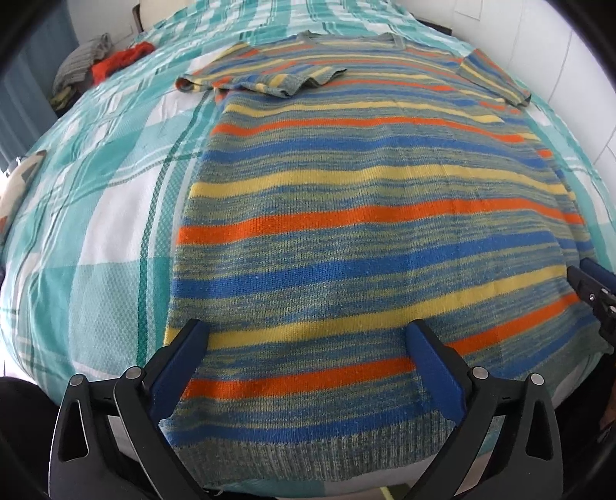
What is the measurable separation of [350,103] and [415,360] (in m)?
0.177

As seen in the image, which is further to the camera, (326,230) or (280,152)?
(280,152)

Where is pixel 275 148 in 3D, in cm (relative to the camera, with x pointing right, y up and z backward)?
(-1.8, 6.3, -13.1)

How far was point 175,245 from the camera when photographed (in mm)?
115

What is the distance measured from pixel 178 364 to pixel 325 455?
7.0 cm

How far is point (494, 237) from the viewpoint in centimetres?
10.0

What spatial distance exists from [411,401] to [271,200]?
0.115 m

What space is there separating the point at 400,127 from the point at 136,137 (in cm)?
25.0

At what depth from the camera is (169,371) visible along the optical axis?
0.213ft

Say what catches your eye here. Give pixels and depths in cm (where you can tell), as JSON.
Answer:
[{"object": "grey knit garment", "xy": [83, 65]}, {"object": "red garment", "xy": [123, 58]}, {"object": "striped knit short-sleeved sweater", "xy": [370, 215], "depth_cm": 10.9}]

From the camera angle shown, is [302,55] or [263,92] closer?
[263,92]

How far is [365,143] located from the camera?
0.130m

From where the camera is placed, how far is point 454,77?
0.635ft

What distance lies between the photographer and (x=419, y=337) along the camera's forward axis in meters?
0.081

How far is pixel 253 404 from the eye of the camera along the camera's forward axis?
82 mm

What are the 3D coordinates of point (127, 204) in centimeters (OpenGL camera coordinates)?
(-12.9, 3.5, -13.4)

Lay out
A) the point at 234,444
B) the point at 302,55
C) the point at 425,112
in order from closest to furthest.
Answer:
the point at 234,444, the point at 425,112, the point at 302,55

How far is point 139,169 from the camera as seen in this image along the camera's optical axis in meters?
0.149
